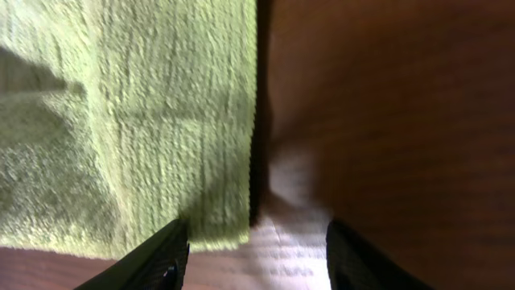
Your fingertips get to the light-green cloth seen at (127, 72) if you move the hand 0.05 m to the left, 0.05 m up and 0.04 m forward.
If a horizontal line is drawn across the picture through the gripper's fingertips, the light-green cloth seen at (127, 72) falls above it.
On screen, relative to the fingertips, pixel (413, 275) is lower.
